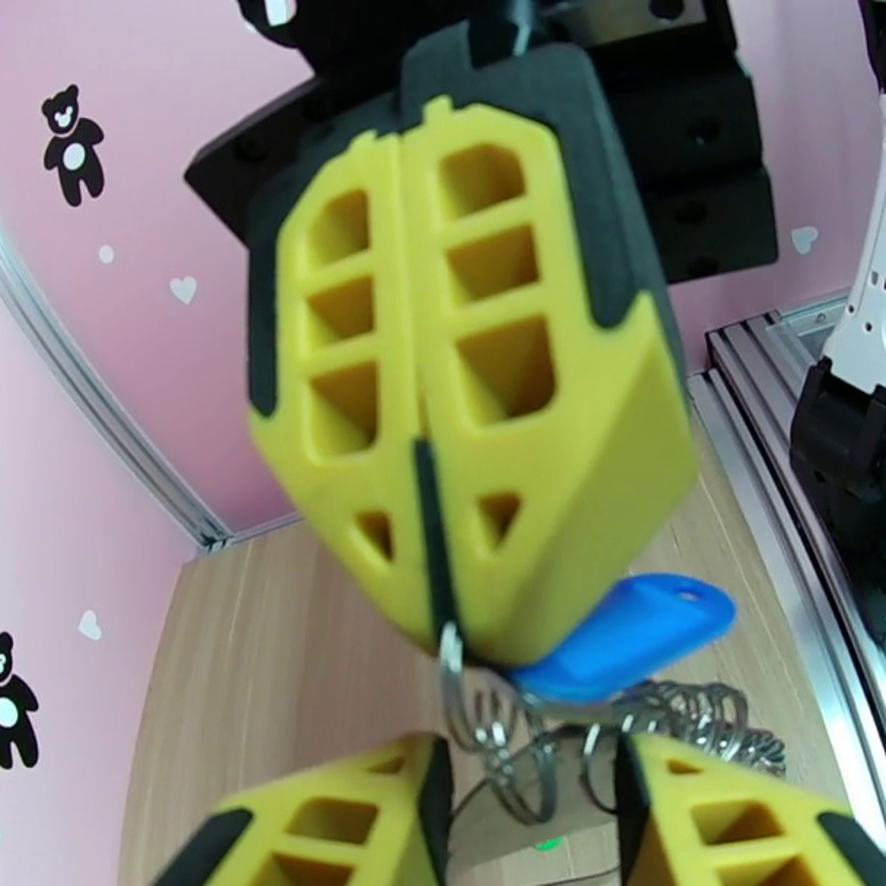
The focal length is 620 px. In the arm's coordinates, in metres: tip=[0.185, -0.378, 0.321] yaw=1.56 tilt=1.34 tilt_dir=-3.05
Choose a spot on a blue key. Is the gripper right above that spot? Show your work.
Blue key: pixel (628, 634)
Spot straight below the gripper: (548, 757)
Gap right in the picture ~ 0.020 m
Gap up in the picture ~ 0.004 m
Picture right, in the arm's axes = (cos(yaw), sin(yaw)) = (cos(1.56), sin(1.56)) = (0.011, 1.000)
Picture up, in the arm's axes = (-sin(yaw), cos(yaw)) = (-1.000, 0.011)
Move = gap right * picture right + gap up * picture up = 0.020 * (0.011, 1.000) + 0.004 * (-1.000, 0.011) = (-0.004, 0.020) m
New position = tip + move = (0.185, -0.378) + (-0.004, 0.020) = (0.181, -0.358) m
Length of the move = sqrt((-0.004)**2 + 0.020**2) = 0.02040 m
Lined up (within 0.02 m)? 0.02040 >= 0.02, so no
